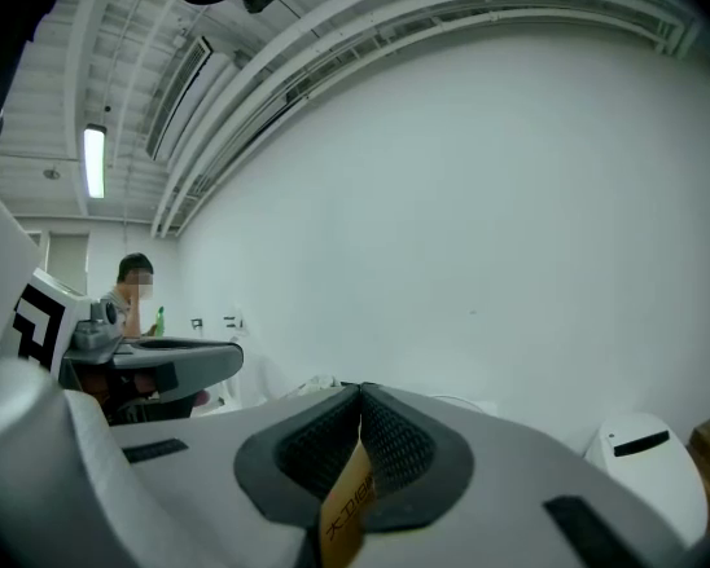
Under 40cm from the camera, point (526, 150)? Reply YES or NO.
NO
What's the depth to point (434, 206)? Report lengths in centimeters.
Roughly 75.6cm
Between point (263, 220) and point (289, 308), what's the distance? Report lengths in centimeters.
Roughly 70.7cm
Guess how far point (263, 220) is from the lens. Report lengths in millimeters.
Roughly 1370mm
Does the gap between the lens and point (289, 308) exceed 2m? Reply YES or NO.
NO
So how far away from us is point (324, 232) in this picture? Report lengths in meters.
Roughly 1.062m
